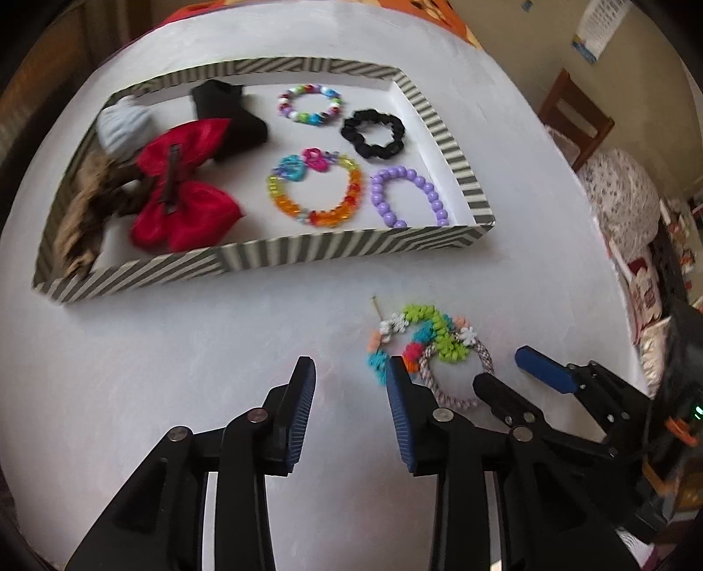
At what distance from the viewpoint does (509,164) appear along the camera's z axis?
27.6 centimetres

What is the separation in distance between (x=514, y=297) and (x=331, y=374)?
167mm

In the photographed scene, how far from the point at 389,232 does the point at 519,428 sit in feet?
0.379

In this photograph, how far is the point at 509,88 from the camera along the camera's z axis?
345mm

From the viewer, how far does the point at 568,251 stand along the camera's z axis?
0.258 metres

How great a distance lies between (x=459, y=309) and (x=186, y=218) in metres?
0.187

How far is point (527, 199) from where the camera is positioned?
259mm

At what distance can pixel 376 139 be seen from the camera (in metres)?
0.218

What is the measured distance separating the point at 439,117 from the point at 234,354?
25.2 cm

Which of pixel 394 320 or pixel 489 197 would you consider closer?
pixel 394 320

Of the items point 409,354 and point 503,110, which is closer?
point 409,354

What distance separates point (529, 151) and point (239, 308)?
45.0 cm

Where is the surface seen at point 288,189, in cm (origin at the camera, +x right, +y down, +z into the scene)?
(-4.5, -7.5, 17.9)

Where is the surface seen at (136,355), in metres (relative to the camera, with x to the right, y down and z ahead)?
(-0.131, 0.037, 0.123)

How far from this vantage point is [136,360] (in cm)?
12.2

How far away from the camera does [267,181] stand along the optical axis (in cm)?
17.1

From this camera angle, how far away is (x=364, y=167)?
201 millimetres

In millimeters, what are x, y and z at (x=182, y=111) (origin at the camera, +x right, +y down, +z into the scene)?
(-166, -181, 182)

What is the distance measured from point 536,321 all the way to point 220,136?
0.292 meters

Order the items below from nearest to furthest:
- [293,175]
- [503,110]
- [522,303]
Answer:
[293,175] → [522,303] → [503,110]

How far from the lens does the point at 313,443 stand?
13.5 cm

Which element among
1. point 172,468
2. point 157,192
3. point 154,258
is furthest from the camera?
point 157,192

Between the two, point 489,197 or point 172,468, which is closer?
point 172,468
